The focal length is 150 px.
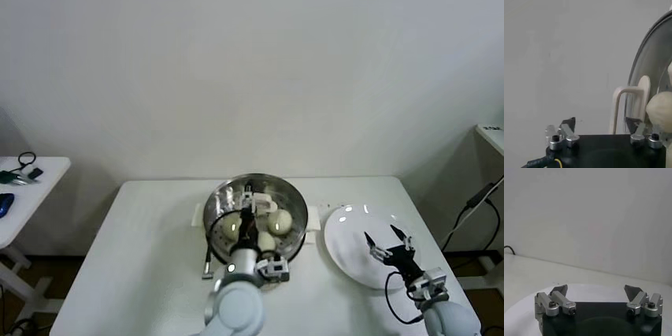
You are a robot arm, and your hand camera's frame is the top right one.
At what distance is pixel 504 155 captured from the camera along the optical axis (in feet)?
1.784

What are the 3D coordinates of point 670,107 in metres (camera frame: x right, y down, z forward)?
(0.144, 0.041, 0.255)

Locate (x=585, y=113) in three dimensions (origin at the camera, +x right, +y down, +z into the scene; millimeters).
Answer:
(-9, 107, 548)

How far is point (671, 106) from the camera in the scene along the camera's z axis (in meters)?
0.254

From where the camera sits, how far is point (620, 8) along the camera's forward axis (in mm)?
536

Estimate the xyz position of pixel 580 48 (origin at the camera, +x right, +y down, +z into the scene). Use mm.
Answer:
(-25, -125, 540)

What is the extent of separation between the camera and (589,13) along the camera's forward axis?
21.00 inches

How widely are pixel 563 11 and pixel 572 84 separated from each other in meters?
0.259

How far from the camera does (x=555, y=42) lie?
536 mm

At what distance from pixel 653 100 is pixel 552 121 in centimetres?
37.8

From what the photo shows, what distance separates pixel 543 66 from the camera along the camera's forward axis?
0.538 m

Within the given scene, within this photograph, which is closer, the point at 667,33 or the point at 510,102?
the point at 667,33

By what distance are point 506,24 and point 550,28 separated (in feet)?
0.491

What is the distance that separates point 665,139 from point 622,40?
366mm

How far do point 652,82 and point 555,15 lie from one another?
0.404m

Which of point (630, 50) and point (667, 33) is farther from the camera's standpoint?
point (630, 50)

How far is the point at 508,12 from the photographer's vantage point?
1.718 feet

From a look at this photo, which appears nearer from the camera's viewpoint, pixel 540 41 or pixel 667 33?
pixel 667 33

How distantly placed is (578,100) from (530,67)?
0.207 metres

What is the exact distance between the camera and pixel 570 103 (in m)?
0.546

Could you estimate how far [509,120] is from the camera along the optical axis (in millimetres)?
541
